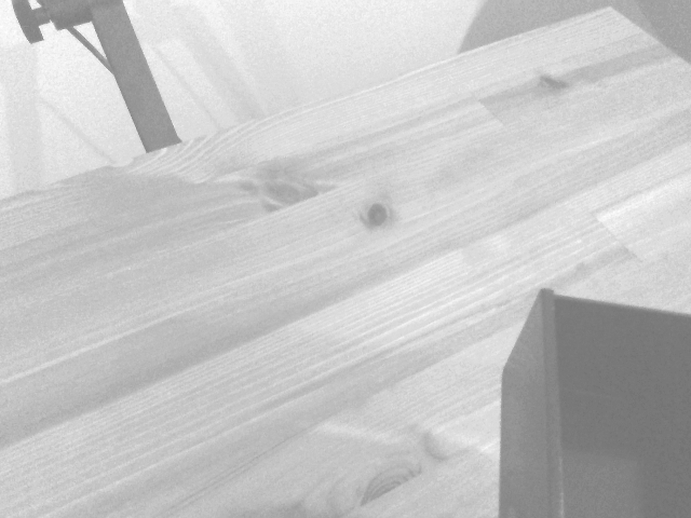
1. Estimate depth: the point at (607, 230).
41.6 cm
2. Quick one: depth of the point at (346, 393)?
33.8 cm
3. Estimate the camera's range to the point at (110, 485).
30.6 cm
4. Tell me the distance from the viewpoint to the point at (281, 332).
36.0 cm
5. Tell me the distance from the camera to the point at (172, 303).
36.9 cm
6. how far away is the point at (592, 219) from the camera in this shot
42.1 cm
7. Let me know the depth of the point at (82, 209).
41.0 cm
